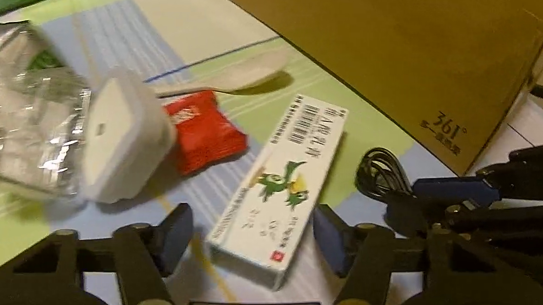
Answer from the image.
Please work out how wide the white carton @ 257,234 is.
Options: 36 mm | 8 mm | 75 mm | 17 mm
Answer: 36 mm
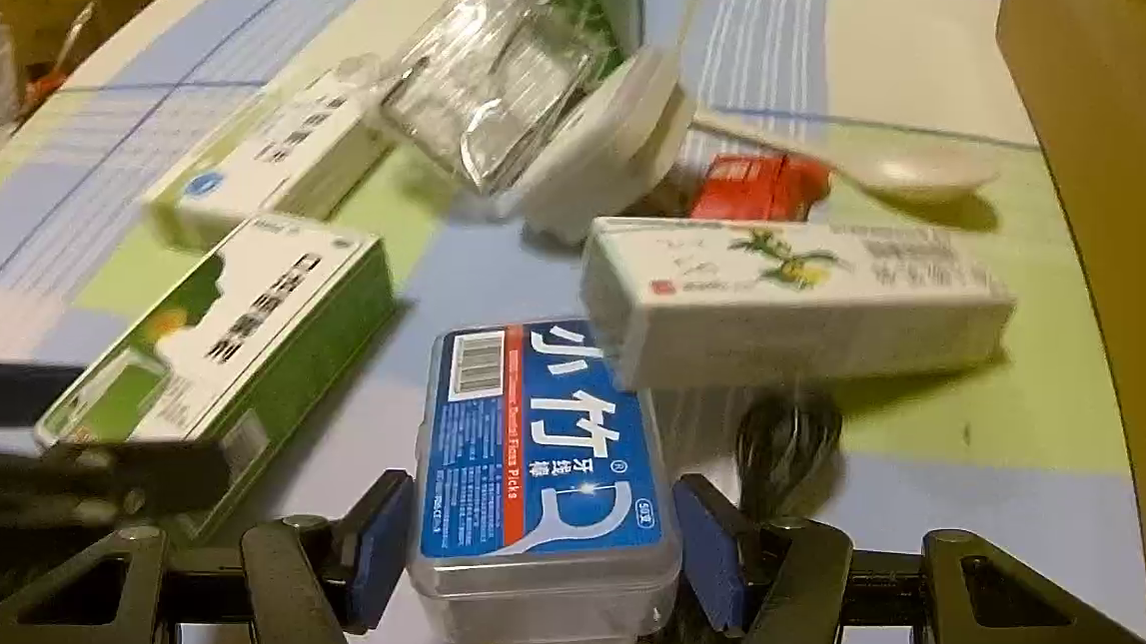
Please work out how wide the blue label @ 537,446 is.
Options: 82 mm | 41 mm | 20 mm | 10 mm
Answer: 41 mm
